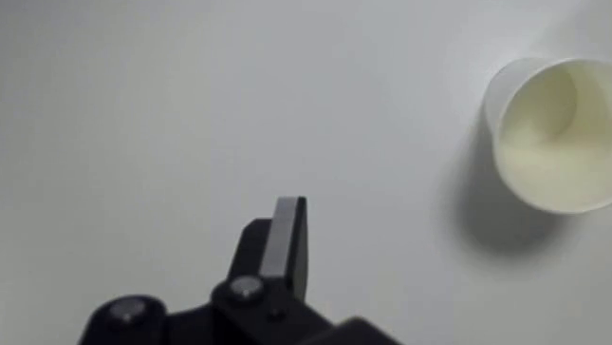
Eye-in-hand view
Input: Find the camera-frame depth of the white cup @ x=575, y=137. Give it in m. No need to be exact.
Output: The depth is 0.37 metres.
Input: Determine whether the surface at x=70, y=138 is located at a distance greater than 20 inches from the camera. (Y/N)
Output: N
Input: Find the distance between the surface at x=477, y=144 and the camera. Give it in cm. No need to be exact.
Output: Looks like 40 centimetres.
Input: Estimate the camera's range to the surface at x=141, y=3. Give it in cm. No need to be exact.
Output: About 38 centimetres from the camera.
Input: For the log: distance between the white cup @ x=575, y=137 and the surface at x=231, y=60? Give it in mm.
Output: I get 208 millimetres.
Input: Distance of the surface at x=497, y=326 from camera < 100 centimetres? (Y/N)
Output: Y
